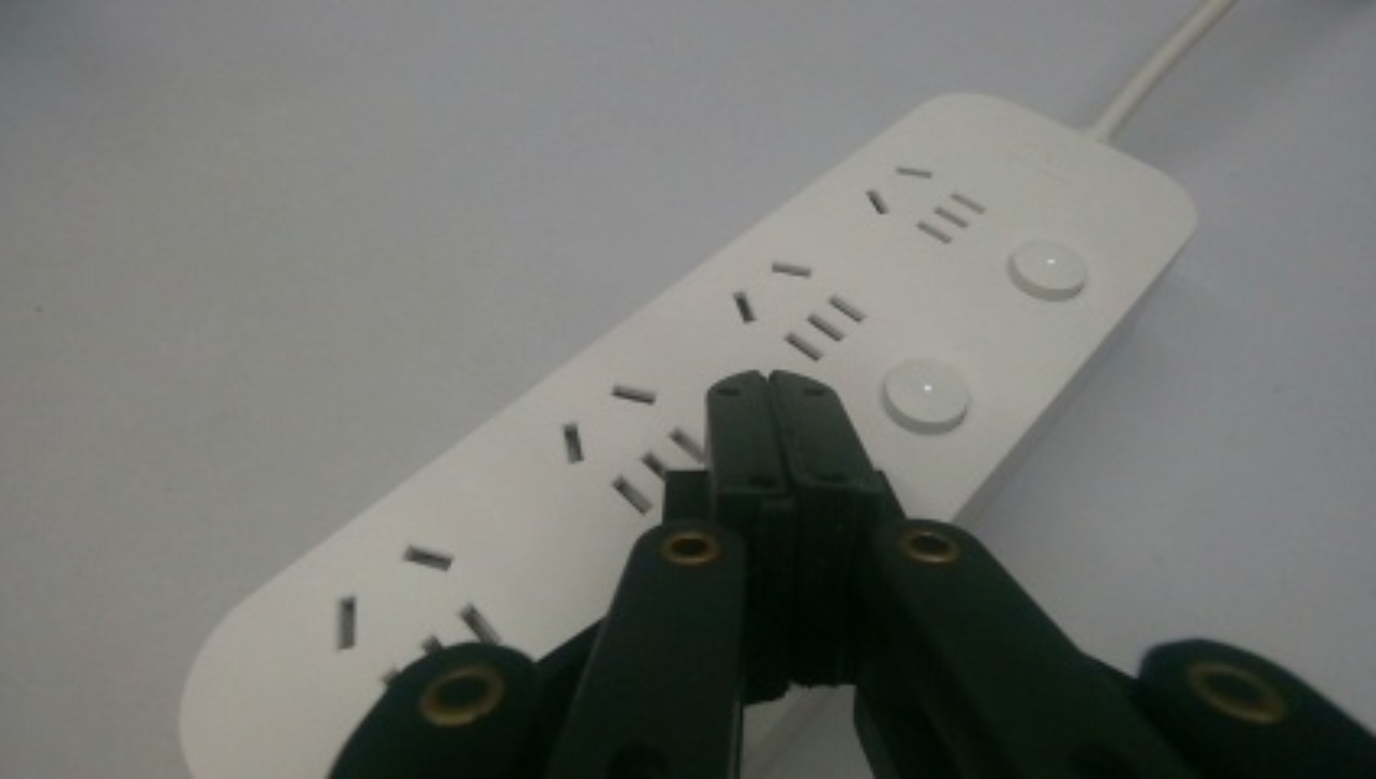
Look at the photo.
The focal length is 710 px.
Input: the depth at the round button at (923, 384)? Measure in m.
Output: Roughly 0.123 m
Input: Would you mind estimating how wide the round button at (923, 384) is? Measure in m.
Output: Roughly 0.014 m
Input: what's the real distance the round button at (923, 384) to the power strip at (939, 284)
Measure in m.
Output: Roughly 0.027 m
